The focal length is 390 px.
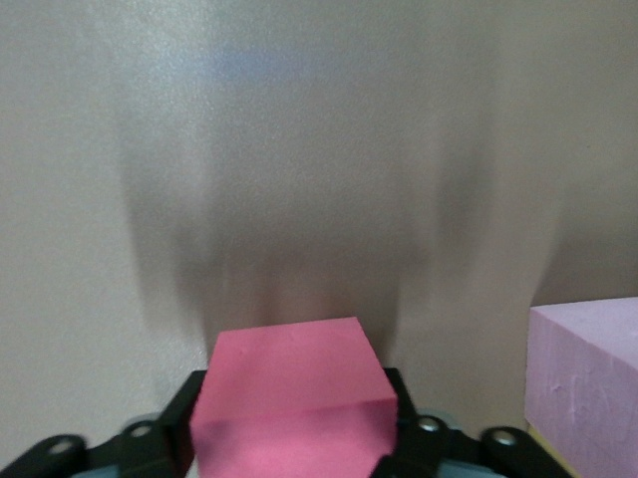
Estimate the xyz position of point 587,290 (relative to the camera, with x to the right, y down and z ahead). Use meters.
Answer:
(0.126, 0.024, 0.181)

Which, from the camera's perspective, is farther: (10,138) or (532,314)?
(532,314)

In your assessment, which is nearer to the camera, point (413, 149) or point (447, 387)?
point (413, 149)

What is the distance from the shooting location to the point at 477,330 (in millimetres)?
178

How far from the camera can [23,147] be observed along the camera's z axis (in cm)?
14.1

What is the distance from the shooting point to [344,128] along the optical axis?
153 mm

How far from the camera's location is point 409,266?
16.8cm

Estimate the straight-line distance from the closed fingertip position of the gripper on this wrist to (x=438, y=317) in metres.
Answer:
0.069

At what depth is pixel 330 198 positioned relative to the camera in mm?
158

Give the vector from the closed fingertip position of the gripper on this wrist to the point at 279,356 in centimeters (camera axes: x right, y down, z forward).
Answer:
(-0.4, -1.8, -2.4)

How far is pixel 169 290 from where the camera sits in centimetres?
15.8

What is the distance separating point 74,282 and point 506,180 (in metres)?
0.184

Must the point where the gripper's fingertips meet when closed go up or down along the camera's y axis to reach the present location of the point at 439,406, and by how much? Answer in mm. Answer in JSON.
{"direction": "down", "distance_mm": 20}

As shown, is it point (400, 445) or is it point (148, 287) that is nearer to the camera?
point (400, 445)

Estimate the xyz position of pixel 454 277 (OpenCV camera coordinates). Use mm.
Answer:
(59, 16, 172)

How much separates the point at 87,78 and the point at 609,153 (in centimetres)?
21.5

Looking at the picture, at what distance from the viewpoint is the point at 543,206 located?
0.557 feet

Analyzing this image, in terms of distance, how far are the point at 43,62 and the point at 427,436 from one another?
0.177m

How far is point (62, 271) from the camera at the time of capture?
0.151 meters

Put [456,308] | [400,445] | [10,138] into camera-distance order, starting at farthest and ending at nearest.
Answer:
1. [456,308]
2. [10,138]
3. [400,445]

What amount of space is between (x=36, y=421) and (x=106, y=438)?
29 millimetres

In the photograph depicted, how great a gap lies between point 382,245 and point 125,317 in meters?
0.111

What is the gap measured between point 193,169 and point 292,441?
0.337 feet

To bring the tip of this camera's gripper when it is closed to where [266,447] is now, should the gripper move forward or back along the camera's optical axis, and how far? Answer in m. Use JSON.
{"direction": "back", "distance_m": 0.054}

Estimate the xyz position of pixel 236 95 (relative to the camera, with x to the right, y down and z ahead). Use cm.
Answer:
(-3.2, -5.5, 14.6)

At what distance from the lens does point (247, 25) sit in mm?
142

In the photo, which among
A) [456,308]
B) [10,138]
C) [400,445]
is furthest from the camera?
[456,308]
